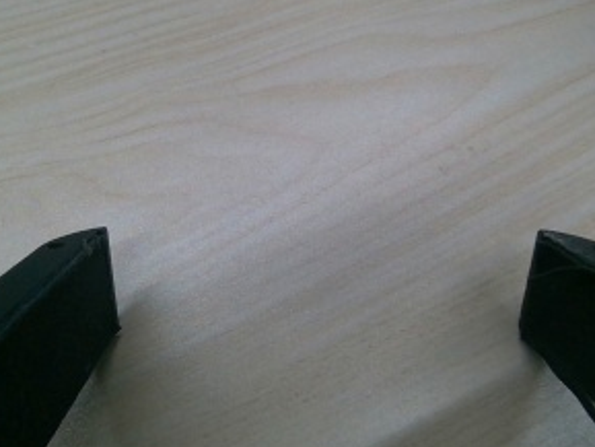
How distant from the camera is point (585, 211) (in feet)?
0.380

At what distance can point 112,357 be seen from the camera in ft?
0.315

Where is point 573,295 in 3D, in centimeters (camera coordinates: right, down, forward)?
(4.8, 1.3, 7.9)

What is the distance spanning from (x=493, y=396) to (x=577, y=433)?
17mm

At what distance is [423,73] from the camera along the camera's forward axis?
0.444ft

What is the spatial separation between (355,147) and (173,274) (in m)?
0.058

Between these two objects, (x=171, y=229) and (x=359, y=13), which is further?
(x=359, y=13)

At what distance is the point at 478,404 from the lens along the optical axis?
94 mm

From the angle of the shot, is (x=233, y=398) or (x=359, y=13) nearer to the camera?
(x=233, y=398)

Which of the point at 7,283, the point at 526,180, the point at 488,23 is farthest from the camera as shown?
the point at 488,23

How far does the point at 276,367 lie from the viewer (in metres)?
0.096

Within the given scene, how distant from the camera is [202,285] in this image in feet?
0.341

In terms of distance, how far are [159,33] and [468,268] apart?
0.378 feet

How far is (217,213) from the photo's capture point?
0.112 meters

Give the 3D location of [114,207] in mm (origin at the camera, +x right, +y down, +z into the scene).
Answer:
(-47, -4, 112)

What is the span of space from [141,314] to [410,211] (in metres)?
0.070

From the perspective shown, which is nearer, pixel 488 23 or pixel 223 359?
pixel 223 359

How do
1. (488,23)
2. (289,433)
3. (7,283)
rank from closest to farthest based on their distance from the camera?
1. (7,283)
2. (289,433)
3. (488,23)

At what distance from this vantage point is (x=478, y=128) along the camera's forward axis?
0.415 ft

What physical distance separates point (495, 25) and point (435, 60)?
0.087ft

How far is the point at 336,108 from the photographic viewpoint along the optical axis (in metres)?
0.128

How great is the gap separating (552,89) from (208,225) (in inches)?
4.22

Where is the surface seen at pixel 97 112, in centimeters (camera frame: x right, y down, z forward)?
(-5.7, -3.2, 12.6)
